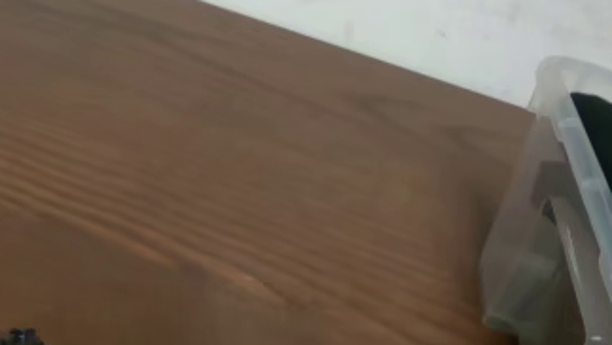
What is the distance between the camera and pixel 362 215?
406mm

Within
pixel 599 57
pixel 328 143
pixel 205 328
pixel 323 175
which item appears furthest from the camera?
pixel 599 57

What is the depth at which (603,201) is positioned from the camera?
8.75 inches

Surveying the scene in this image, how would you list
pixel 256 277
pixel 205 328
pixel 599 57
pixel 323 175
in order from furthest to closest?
pixel 599 57
pixel 323 175
pixel 256 277
pixel 205 328

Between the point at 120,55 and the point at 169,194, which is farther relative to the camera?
the point at 120,55

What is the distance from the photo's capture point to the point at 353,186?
1.406ft

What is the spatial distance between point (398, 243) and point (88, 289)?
186 mm

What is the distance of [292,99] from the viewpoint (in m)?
0.505

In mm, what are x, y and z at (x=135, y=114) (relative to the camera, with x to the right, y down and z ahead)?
(-119, -41, 433)

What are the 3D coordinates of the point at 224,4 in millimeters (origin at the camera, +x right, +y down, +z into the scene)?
(-82, -170, 617)

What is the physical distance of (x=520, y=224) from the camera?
0.328 m

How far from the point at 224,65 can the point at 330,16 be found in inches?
5.37

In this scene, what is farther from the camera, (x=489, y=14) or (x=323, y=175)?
(x=489, y=14)

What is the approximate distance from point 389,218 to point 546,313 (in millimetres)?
128

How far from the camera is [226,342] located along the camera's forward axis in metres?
0.301

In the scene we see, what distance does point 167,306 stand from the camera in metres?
0.310

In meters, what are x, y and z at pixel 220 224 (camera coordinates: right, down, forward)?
(-0.050, 0.030, 0.365)

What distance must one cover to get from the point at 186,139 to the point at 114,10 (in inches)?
7.78

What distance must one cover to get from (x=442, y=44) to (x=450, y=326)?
326 millimetres

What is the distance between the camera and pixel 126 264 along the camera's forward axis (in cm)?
32.5

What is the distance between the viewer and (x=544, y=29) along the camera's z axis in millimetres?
558

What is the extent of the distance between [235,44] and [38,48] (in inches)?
6.57
